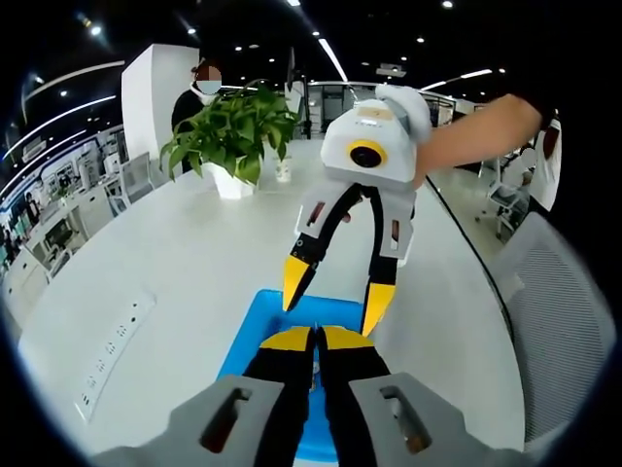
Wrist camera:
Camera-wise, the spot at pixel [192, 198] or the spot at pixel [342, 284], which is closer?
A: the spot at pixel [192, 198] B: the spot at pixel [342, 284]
B
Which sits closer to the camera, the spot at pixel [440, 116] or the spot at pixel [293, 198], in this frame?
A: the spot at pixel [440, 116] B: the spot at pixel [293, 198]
B
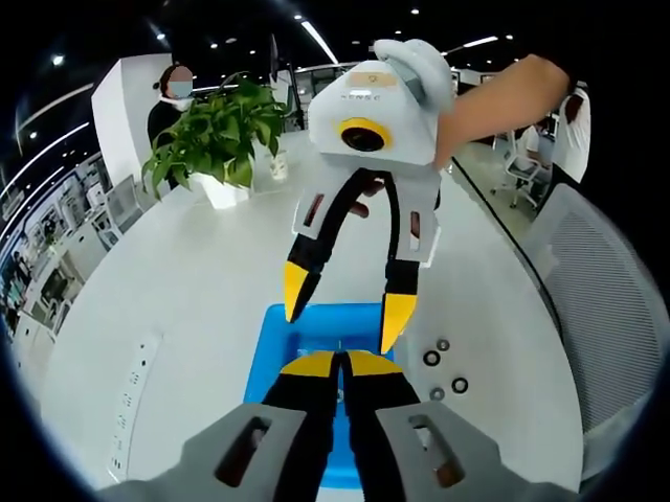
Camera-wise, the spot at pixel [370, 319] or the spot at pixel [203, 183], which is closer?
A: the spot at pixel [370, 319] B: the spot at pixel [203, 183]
A
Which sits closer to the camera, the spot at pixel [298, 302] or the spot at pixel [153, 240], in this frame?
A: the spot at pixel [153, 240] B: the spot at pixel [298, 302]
B
